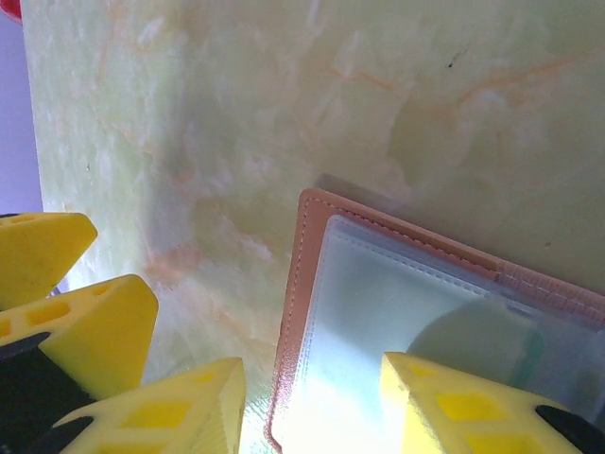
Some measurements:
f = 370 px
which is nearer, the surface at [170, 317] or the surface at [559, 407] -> the surface at [559, 407]
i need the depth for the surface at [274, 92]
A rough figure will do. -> around 123 millimetres
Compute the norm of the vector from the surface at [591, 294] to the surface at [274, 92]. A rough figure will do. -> around 102 millimetres
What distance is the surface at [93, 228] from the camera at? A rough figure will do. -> around 194 millimetres
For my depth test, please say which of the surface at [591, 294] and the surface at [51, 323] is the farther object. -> the surface at [51, 323]
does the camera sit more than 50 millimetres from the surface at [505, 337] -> yes
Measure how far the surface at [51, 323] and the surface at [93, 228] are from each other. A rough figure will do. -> around 116 millimetres
